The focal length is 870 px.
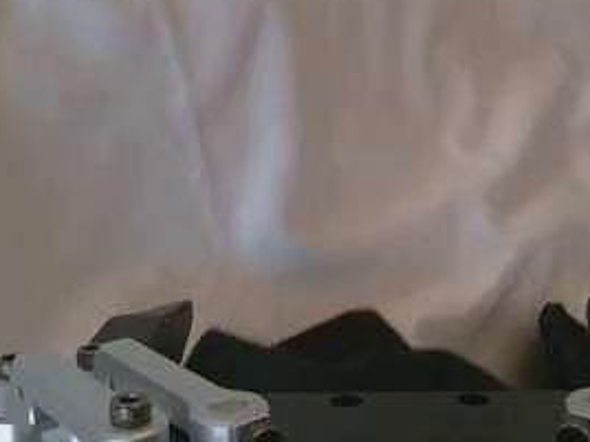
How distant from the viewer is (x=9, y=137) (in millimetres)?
229

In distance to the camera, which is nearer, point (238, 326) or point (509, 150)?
point (238, 326)

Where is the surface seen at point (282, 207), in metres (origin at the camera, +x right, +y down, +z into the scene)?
(-0.004, -0.005, 0.319)

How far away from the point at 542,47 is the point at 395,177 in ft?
0.746

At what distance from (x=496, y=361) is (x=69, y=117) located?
20.3cm

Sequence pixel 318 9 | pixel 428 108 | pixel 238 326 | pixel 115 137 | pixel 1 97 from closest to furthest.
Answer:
pixel 1 97 < pixel 115 137 < pixel 238 326 < pixel 318 9 < pixel 428 108

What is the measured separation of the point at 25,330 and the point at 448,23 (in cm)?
29.6

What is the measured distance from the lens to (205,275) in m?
0.301

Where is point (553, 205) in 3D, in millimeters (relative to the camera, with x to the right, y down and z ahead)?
(132, -8, 439)

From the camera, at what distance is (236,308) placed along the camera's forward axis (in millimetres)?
305

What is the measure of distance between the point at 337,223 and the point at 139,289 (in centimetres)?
9.0

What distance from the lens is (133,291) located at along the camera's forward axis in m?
0.271

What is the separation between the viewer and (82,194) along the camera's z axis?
252 mm

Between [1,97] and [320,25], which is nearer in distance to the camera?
[1,97]

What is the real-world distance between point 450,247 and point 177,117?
5.39 inches

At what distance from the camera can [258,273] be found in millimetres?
312

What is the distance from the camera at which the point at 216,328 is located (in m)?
0.292

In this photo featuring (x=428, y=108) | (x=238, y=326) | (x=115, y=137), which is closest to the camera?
(x=115, y=137)

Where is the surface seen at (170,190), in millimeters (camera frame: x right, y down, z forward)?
(-40, -11, 285)

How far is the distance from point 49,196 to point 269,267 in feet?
0.317

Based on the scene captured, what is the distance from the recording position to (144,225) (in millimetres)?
276

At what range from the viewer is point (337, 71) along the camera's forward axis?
0.356m

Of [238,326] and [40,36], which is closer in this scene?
[40,36]
